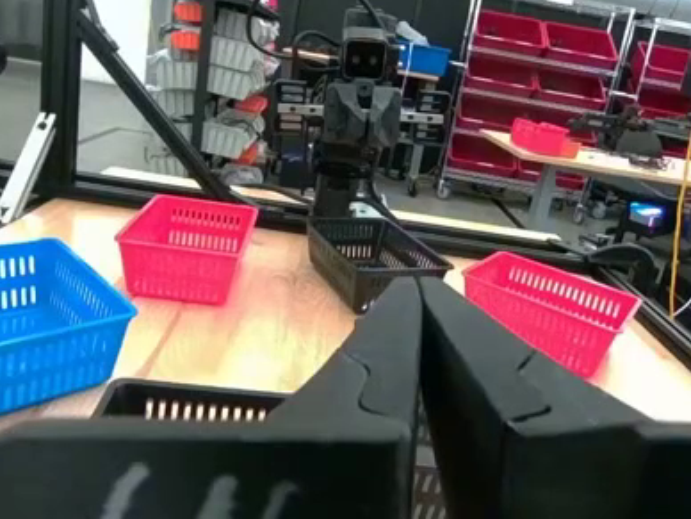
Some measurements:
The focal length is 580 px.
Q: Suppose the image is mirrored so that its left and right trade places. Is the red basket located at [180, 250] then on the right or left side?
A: right
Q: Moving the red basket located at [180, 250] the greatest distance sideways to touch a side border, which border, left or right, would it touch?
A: right
